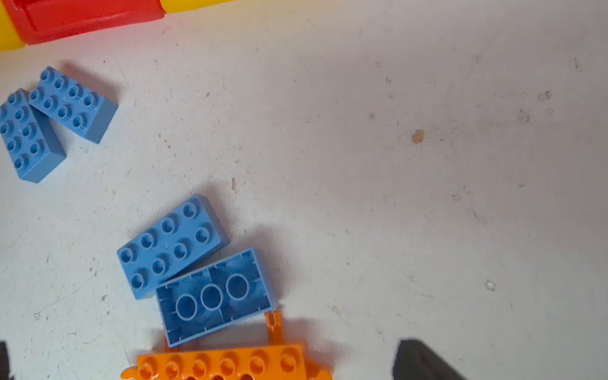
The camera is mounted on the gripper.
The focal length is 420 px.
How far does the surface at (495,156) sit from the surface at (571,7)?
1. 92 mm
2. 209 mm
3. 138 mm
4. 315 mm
1. 92 mm
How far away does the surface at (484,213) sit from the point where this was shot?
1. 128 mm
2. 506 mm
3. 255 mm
3. 255 mm
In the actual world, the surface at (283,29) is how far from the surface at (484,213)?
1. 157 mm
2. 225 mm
1. 157 mm
